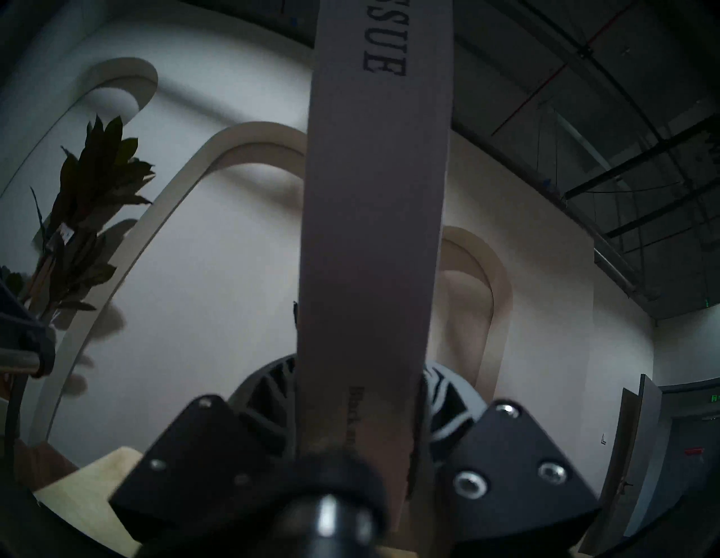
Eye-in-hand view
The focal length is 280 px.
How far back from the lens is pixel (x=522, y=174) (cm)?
Looks like 218.6 centimetres.
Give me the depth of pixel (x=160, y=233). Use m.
The depth is 1.382 metres.
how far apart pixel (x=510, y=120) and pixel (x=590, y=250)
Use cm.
They're about 233.9 centimetres apart.
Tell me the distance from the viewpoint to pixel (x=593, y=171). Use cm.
Looks like 361.7 centimetres.
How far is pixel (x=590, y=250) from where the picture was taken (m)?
Around 2.206 metres.
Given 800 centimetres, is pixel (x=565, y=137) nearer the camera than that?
Yes.
